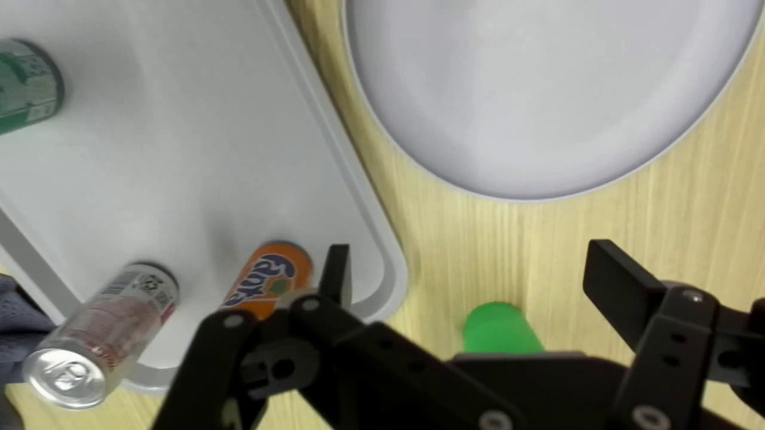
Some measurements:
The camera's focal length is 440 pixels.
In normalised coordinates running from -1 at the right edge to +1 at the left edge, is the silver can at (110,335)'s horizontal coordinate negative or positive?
positive

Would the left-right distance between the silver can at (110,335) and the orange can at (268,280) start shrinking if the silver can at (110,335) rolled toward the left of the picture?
no

